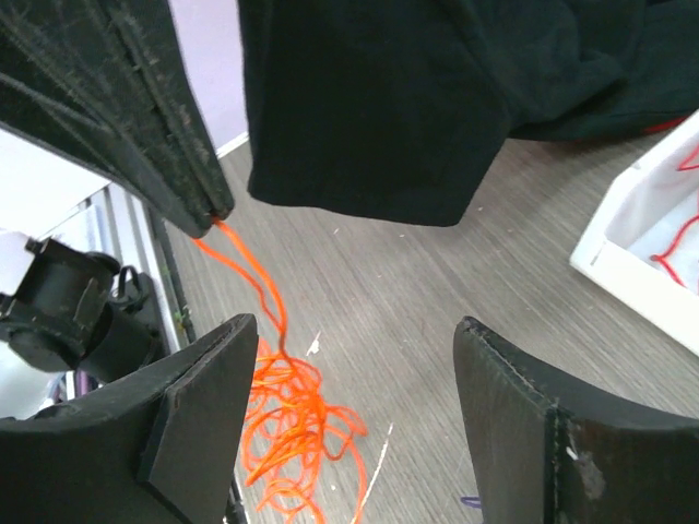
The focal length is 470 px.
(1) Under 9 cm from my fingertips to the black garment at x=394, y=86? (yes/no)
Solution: No
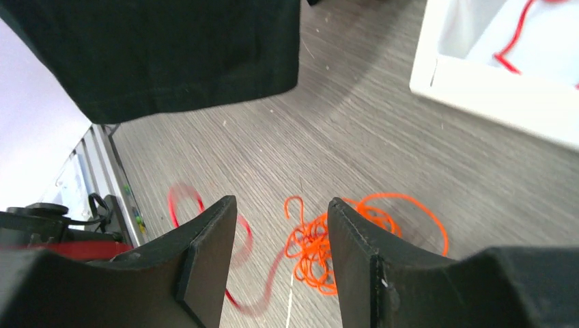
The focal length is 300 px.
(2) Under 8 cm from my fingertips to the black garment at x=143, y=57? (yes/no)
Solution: No
